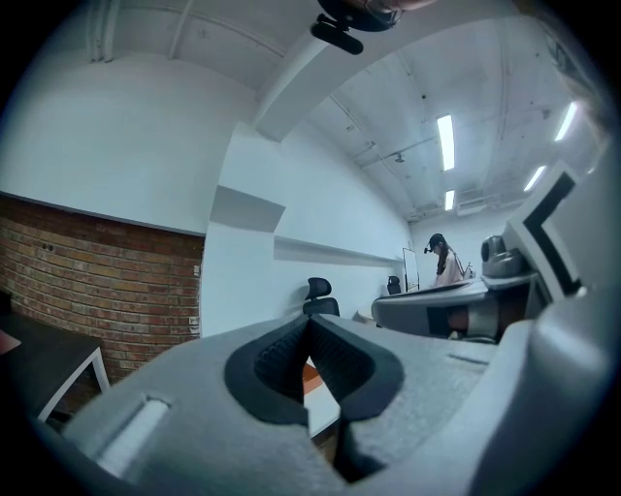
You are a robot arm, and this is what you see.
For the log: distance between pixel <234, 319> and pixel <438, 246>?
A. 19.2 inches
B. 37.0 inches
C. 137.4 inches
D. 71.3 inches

D

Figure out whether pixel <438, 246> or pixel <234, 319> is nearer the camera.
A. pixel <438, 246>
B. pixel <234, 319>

B

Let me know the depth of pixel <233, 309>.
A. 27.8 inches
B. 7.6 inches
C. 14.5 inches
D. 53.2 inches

A

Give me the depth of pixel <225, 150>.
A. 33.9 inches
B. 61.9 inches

A

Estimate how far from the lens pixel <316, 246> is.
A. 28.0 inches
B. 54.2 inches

B

